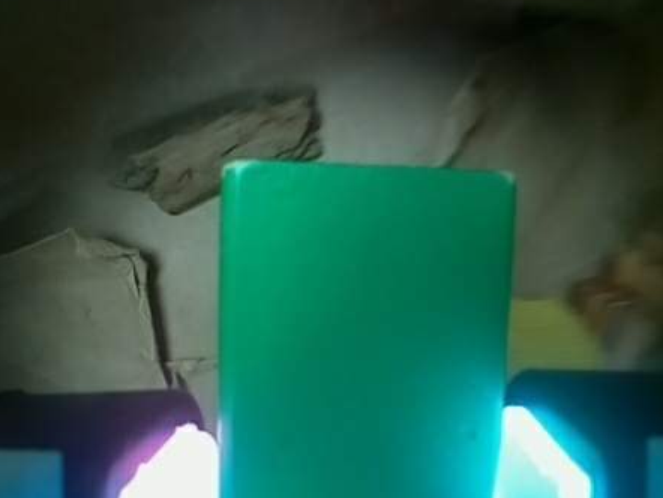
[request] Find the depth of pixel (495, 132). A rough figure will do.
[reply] 151 mm
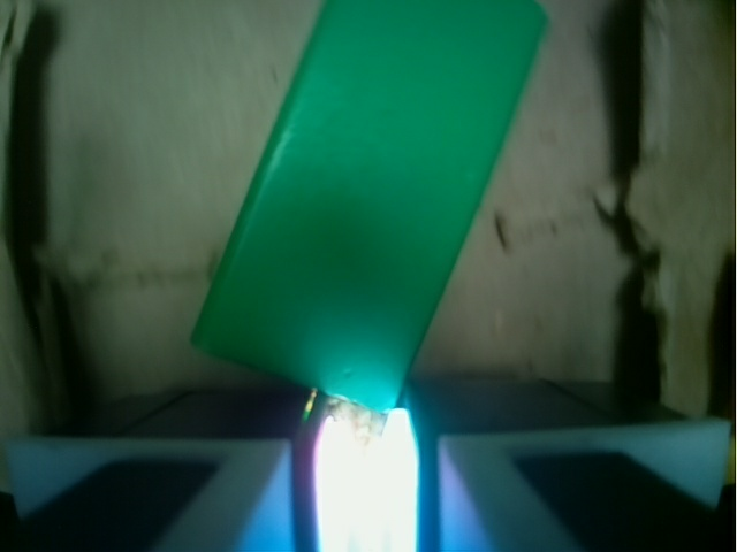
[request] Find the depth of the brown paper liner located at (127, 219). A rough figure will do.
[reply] 55 mm
